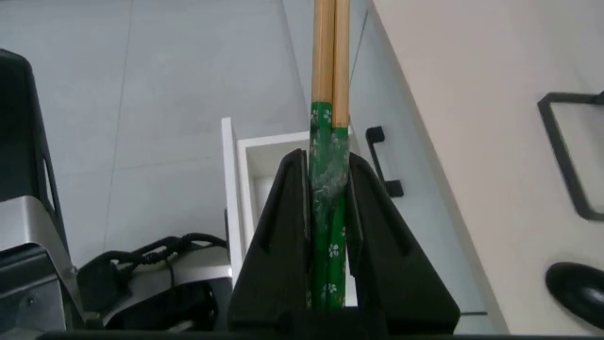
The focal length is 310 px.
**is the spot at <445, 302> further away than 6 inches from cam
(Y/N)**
N

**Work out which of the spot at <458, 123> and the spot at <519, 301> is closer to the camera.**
The spot at <458, 123> and the spot at <519, 301> differ in depth, and the closer of them is the spot at <519, 301>.

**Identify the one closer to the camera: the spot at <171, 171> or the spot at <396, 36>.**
Of the spot at <171, 171> and the spot at <396, 36>, the camera is closer to the spot at <396, 36>.

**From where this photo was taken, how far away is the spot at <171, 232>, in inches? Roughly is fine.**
The z-distance from the camera to the spot at <171, 232> is 41 inches.

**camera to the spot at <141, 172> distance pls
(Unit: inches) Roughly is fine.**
The camera is separated from the spot at <141, 172> by 45 inches.

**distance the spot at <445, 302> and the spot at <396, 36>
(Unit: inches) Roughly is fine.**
The estimated distance from the spot at <396, 36> to the spot at <445, 302> is 12 inches.

